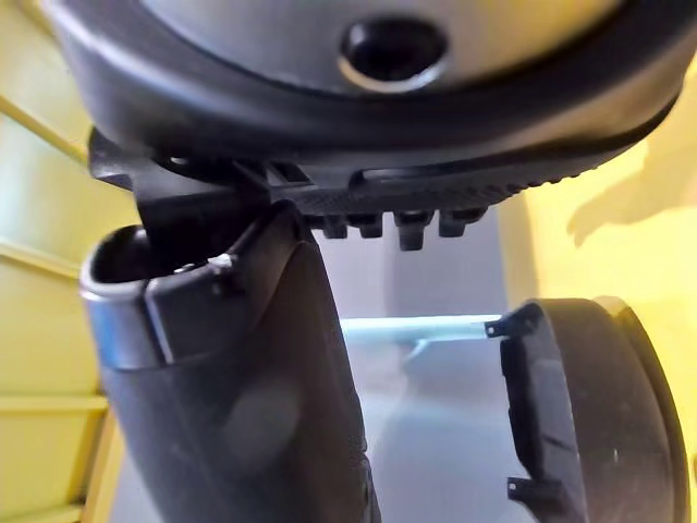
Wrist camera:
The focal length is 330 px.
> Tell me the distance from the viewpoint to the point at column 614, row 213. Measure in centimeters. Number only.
15.0
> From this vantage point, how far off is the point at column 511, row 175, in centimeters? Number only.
6.8
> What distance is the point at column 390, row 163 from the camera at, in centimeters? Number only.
6.3
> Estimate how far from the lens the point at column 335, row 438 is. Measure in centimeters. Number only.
7.6
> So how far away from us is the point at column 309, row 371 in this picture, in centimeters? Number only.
7.0
